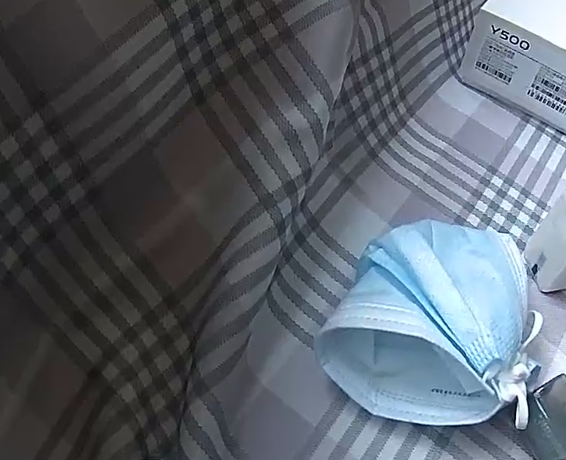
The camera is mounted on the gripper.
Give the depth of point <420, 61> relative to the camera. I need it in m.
0.31
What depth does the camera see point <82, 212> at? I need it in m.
0.19
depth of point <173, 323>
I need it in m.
0.22
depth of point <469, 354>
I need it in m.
0.19
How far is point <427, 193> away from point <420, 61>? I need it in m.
0.08
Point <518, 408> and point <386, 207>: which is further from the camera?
point <386, 207>
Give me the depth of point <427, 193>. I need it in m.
0.27
